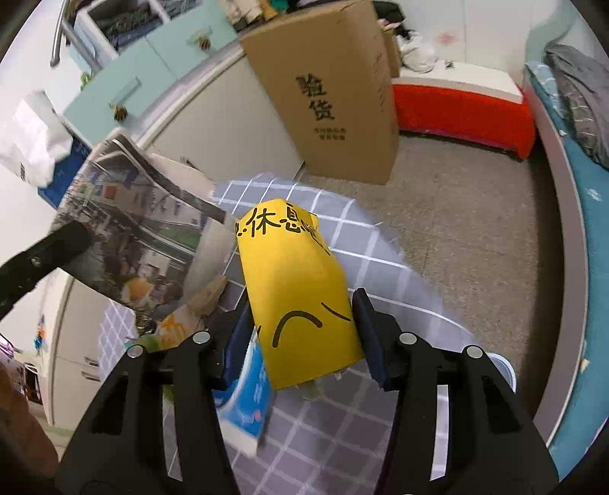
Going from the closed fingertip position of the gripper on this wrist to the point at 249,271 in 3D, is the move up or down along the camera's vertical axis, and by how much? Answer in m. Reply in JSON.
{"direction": "up", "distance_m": 0.019}

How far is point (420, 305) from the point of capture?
0.17 m

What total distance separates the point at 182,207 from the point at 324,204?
15.1cm

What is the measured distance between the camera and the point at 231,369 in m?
0.07

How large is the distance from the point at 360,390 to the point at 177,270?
0.559 ft

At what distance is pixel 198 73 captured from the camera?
2.208ft

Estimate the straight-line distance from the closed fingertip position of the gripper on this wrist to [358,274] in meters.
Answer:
0.09

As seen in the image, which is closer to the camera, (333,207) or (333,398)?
(333,398)

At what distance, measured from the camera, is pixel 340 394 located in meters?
0.16

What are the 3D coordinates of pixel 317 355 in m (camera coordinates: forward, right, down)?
(0.085, 0.005, 0.049)

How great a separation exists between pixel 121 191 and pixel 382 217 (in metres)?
1.01

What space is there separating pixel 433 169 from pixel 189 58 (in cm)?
119.9

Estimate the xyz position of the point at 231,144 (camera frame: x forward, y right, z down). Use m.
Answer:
(0.814, -0.284, -0.342)

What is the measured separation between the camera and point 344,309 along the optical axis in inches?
3.84

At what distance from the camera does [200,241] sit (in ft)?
0.54

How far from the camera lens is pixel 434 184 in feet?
3.25

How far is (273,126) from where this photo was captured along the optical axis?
980 mm

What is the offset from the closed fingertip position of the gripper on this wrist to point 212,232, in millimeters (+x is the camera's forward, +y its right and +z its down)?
(43, -74, -38)

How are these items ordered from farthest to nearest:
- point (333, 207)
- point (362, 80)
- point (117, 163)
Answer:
point (362, 80)
point (333, 207)
point (117, 163)

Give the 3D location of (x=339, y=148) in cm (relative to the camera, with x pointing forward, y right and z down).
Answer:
(100.6, 14.9, -38.7)

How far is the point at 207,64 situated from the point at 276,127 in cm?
44.1

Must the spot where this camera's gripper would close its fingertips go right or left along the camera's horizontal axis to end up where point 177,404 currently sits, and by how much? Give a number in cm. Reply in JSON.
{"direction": "left", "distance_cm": 3.6}

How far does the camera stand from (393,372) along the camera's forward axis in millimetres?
60

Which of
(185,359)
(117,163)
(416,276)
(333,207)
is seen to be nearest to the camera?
(185,359)

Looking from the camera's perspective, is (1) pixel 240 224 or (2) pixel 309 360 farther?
(1) pixel 240 224

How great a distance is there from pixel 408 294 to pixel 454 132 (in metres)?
1.17

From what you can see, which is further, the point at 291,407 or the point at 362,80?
the point at 362,80
